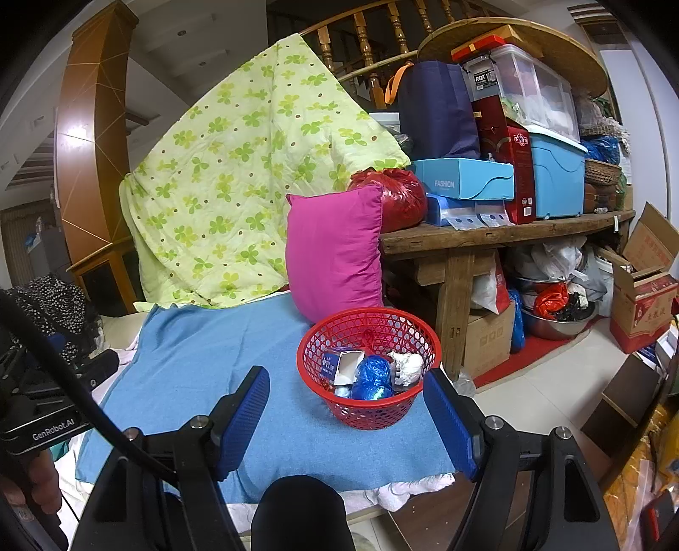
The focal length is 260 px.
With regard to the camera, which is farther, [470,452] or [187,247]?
[187,247]

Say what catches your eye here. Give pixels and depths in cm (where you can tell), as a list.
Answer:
- green floral quilt (238,187): 113.8 cm
- red mesh basket (374,413)
- crumpled blue wrapper (372,377): 39.3 cm
- blue cloth (204,365): 66.0 cm
- wooden table (509,233): 63.5 cm
- magenta pillow (333,250): 55.8 cm

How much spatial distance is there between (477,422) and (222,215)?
134.6 centimetres

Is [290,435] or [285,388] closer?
[290,435]

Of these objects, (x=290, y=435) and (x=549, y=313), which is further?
(x=549, y=313)

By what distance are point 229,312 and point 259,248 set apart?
370 millimetres

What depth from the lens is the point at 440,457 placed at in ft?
1.310

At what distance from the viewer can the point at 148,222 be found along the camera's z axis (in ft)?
3.409

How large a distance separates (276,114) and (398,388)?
1.140 meters

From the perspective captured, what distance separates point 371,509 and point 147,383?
0.707 m

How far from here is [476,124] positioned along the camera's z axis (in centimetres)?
62.9

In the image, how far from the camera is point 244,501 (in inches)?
12.66

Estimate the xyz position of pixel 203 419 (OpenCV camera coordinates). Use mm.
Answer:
(-53, 46, 81)

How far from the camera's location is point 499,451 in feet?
0.200

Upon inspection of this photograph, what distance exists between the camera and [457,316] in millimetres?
742

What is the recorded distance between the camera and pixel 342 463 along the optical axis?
0.385m

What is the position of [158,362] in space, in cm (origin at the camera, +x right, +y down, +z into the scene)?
(-61.3, 21.0, 68.9)

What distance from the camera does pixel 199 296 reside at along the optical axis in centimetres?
110.1
